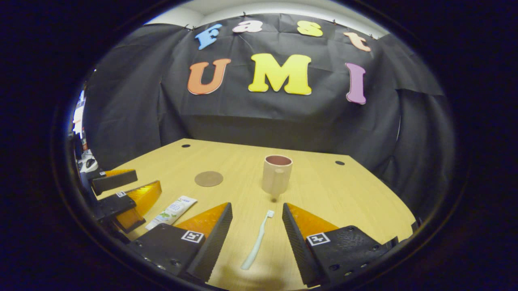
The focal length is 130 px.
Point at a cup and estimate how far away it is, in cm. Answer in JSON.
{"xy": [276, 170], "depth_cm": 26.5}
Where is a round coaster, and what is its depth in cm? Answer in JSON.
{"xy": [207, 179], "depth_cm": 35.8}
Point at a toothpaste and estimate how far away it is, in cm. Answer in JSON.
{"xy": [180, 205], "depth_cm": 21.2}
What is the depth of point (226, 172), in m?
0.41
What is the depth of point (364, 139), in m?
0.58
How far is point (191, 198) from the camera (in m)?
0.25
